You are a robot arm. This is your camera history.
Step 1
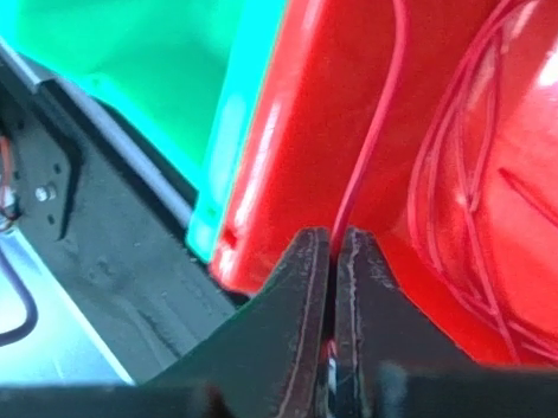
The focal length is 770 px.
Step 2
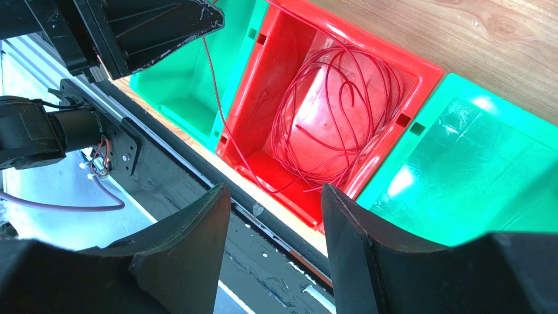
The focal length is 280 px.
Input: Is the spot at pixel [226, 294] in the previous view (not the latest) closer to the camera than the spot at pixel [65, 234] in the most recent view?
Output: Yes.
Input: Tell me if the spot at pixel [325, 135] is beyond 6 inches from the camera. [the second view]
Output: Yes.
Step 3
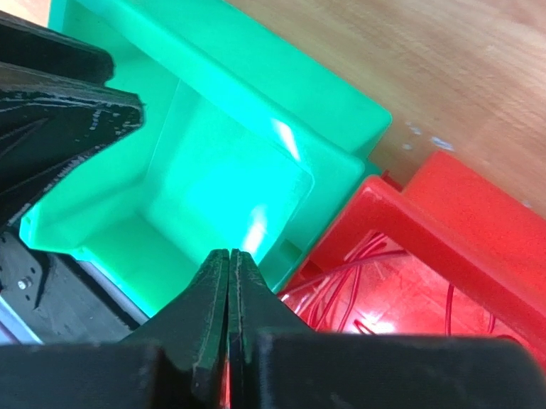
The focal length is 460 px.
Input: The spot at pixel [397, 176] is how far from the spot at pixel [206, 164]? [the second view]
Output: 9.5 inches.
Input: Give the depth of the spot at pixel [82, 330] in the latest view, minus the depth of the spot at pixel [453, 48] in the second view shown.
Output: 6.4 inches.
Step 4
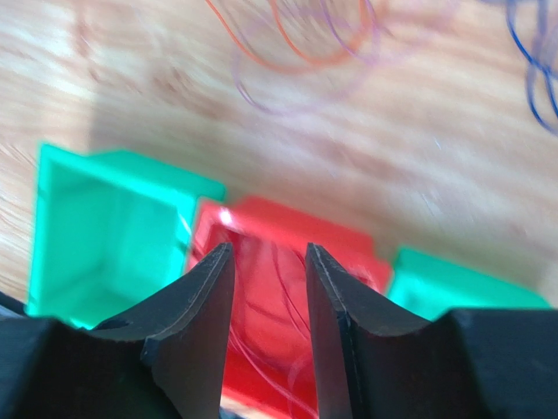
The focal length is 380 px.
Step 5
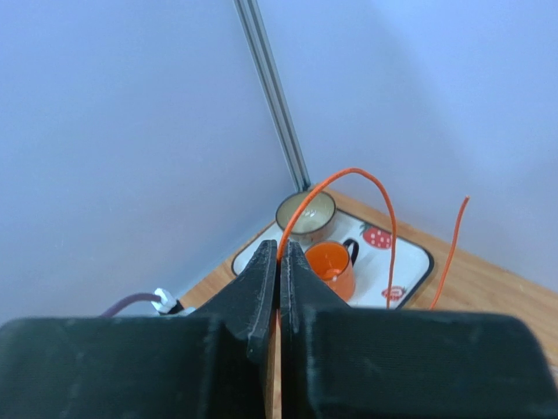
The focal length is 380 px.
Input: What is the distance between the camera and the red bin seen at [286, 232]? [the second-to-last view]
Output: 8.7 inches.
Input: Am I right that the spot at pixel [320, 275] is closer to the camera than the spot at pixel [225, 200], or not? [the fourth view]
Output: Yes.
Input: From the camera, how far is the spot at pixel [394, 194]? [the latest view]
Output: 29.6 inches.
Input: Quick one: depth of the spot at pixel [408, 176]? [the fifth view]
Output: 27.0 inches.
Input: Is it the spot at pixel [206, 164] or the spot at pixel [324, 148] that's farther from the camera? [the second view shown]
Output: The spot at pixel [206, 164].
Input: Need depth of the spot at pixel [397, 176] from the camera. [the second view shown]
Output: 10.2 inches.
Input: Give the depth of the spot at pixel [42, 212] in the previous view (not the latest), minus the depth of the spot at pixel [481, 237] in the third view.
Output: 4.4 inches.
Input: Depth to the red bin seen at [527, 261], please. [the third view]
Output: 5.8 inches.
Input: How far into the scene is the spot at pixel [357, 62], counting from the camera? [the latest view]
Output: 23.9 inches.
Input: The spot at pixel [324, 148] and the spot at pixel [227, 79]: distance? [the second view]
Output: 5.4 inches.
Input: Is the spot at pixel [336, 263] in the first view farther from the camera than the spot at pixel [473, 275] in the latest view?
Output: No.
